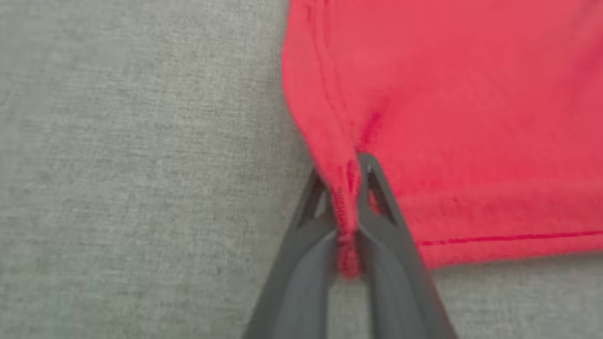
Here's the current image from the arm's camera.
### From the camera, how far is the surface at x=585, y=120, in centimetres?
It's 17.3 cm away.

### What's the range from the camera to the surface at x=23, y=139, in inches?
The depth is 5.9 in.

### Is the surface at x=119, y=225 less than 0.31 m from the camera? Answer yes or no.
yes

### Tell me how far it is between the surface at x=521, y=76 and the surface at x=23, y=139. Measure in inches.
Straight line: 8.3 in.

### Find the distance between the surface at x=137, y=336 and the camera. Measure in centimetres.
Estimated at 12.5 cm.

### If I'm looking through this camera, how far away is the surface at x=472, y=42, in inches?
Depth: 7.5 in.

